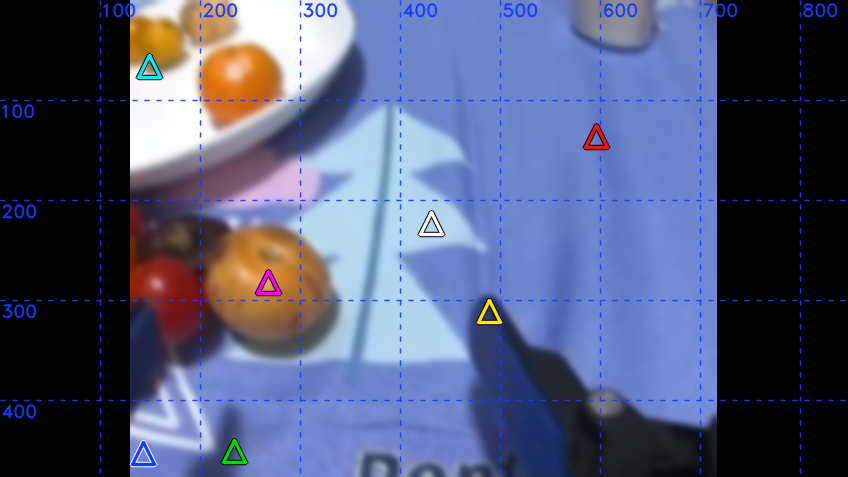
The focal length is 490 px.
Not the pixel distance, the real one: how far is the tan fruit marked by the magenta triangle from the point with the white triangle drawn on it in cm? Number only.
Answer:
8.3
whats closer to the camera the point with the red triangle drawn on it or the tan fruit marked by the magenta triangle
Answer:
tan fruit marked by the magenta triangle
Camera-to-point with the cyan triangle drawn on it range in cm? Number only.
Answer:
30.2
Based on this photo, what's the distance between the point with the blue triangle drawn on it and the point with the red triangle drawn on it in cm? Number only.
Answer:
25.6
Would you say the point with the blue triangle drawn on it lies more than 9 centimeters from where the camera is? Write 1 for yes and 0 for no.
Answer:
1
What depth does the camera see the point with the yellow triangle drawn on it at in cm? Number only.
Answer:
10.7
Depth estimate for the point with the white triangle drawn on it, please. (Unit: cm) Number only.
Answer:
21.4
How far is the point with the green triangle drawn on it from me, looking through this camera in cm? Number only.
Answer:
14.5
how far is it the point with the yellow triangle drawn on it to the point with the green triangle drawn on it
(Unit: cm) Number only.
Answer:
10.1
